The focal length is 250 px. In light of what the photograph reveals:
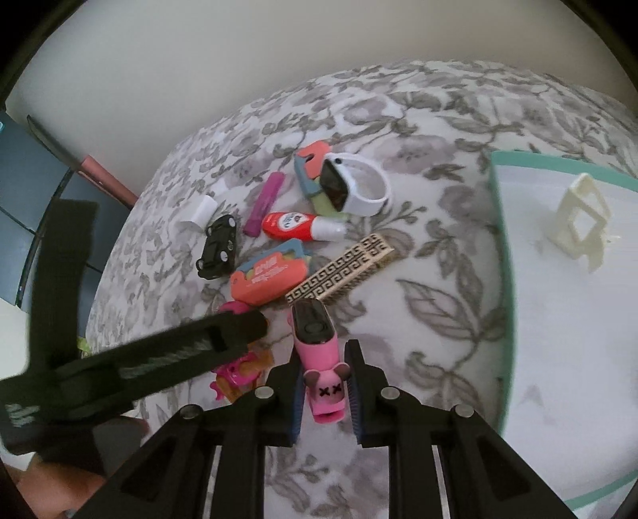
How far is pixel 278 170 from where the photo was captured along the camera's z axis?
264 mm

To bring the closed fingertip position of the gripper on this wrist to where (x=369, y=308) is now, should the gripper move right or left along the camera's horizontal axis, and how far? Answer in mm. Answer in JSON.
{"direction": "right", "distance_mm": 29}

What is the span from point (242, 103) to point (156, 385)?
653mm

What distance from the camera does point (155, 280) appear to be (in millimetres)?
303

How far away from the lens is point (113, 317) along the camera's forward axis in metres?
0.351

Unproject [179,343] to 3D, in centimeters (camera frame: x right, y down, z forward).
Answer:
(-5.6, 2.4, 8.1)

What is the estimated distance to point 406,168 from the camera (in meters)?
0.188

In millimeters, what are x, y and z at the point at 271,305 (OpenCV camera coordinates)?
(-42, 19, 193)

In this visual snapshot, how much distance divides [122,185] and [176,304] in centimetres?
153.2

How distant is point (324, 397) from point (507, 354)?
10.8 cm

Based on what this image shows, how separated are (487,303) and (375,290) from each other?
0.075m

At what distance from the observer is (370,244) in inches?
6.24

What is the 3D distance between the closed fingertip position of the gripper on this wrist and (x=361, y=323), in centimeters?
3.8

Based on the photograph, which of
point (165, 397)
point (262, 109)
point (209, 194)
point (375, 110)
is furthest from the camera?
point (262, 109)

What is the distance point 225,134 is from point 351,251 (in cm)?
44.5

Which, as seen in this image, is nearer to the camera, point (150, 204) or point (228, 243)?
point (228, 243)

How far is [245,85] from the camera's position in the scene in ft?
1.398

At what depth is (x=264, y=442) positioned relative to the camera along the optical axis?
0.212 feet

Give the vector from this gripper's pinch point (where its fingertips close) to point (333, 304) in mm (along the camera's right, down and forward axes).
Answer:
(6, -20, 41)

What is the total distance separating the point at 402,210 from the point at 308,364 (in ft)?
0.444

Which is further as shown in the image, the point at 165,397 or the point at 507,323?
the point at 165,397

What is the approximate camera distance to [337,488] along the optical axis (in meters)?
0.116

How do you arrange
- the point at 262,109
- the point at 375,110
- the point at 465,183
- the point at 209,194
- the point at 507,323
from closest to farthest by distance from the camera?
the point at 507,323 < the point at 465,183 < the point at 375,110 < the point at 209,194 < the point at 262,109

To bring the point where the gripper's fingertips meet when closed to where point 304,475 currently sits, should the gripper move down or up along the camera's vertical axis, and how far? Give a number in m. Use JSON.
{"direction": "down", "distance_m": 0.095}

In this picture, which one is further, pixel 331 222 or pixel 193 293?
pixel 193 293

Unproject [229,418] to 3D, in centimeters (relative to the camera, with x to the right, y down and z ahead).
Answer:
(-2.9, 4.2, 6.3)

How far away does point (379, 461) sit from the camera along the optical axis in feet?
0.380
